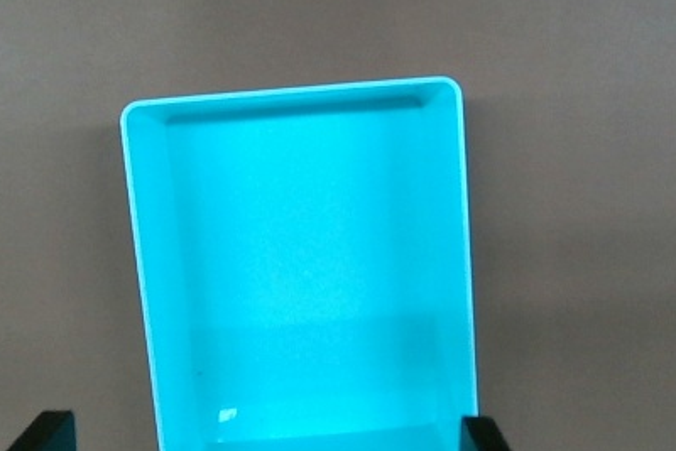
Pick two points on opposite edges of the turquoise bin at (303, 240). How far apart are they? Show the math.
Actual size ≈ 23.8 cm
Opposite edges: (145, 312), (470, 286)
Size in pixels = sqrt((470 - 145)^2 + (312 - 286)^2) = 326 px
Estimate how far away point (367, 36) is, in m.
0.55
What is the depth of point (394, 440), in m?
0.57
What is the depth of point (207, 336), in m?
0.58
